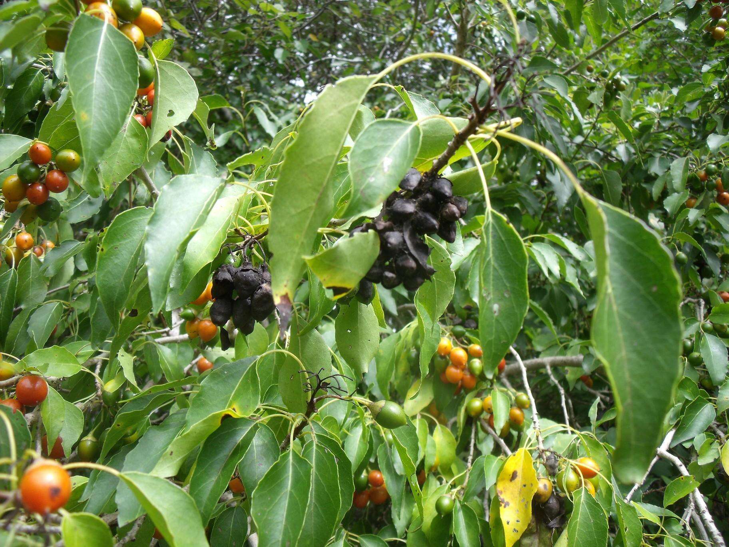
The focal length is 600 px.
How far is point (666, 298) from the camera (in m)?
0.14
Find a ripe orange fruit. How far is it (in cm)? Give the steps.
Location: (45, 487)
Endpoints: (31, 512), (58, 462)
Apparent size = √((58 - 31)² + (512 - 462)²) = 57 px
Physical size ≈ 1.4 cm
Distance from the camera = focal length × physical size / apparent size = 600 × 1.4 / 57 = 14.7 cm
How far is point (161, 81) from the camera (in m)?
0.24
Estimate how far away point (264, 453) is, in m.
0.22
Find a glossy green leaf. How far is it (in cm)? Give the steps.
Location: (635, 330)
Endpoints: (622, 211), (642, 476)
Apparent size = √((642 - 622)² + (476 - 211)²) = 266 px
Physical size ≈ 6.2 cm
Distance from the camera = focal length × physical size / apparent size = 600 × 6.2 / 266 = 14.0 cm
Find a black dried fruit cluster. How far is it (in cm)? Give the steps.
Location: (411, 228)
Endpoints: (361, 298), (442, 177)
Apparent size = √((442 - 361)² + (298 - 177)²) = 146 px
Physical size ≈ 4.7 cm
Distance from the camera = focal length × physical size / apparent size = 600 × 4.7 / 146 = 19.3 cm
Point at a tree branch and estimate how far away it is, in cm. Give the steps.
Location: (612, 41)
Endpoints: (560, 74), (658, 12)
Apparent size = √((658 - 560)² + (74 - 12)²) = 116 px
Physical size ≈ 10.4 cm
Distance from the camera = focal length × physical size / apparent size = 600 × 10.4 / 116 = 53.8 cm
